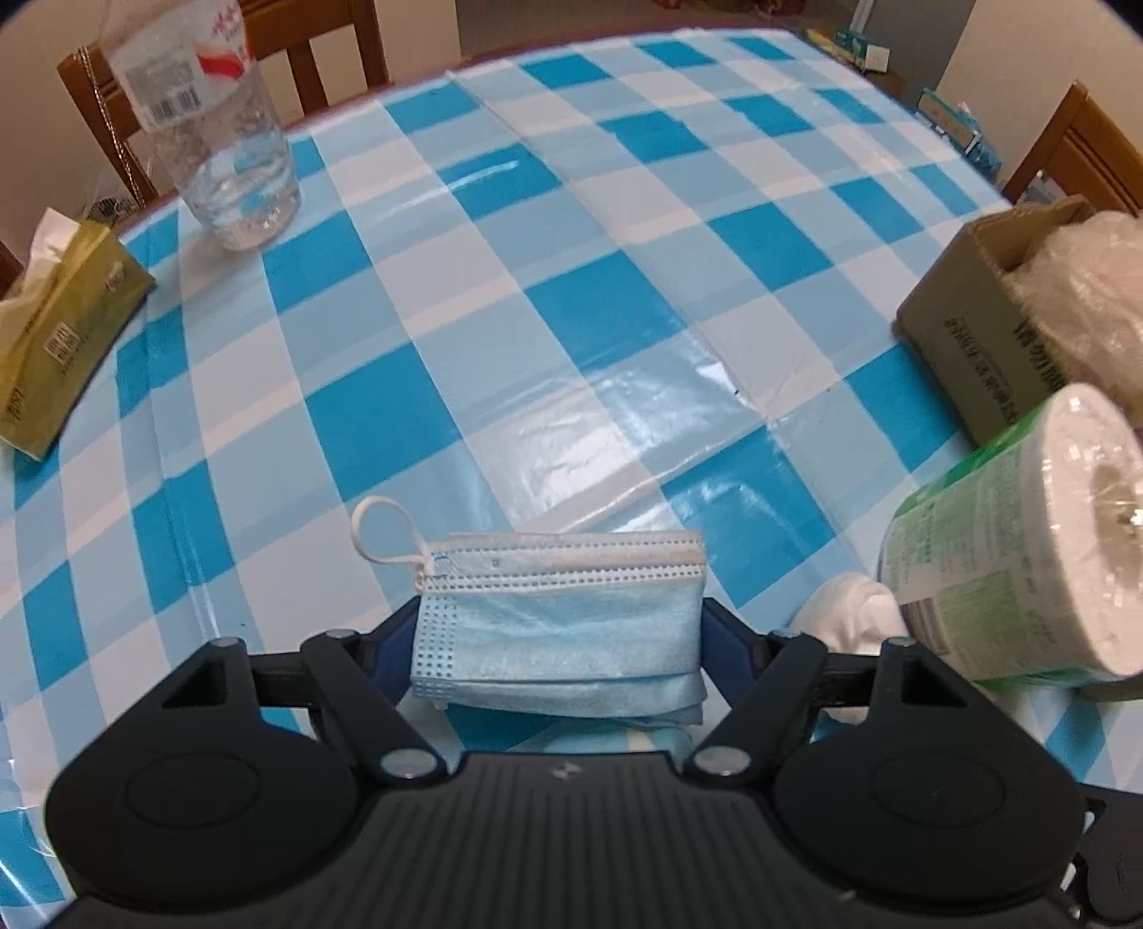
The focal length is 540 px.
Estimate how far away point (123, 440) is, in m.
0.204
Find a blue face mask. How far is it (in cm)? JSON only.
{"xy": [526, 624], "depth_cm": 12.3}
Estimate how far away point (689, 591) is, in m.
0.131
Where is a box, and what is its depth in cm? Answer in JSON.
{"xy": [966, 324], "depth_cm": 18.7}
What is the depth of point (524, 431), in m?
0.209
